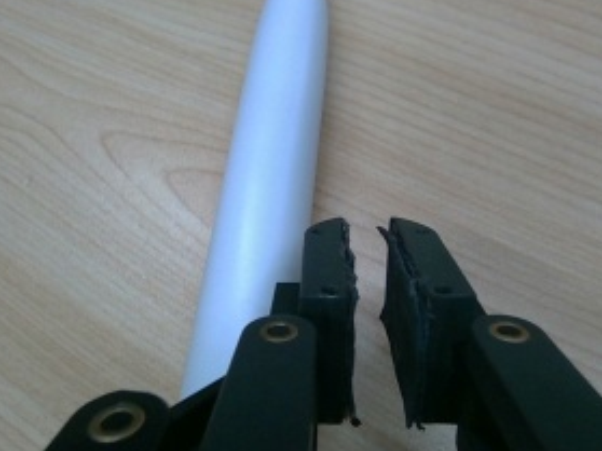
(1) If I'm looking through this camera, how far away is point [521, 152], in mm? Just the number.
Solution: 141
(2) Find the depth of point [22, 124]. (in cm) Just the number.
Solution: 16.5
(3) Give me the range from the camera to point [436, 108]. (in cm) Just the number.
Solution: 15.1
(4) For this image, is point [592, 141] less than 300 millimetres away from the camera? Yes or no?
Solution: yes
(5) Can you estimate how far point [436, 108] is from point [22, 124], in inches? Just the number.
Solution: 5.5
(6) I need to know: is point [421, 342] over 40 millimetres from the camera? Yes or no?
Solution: yes
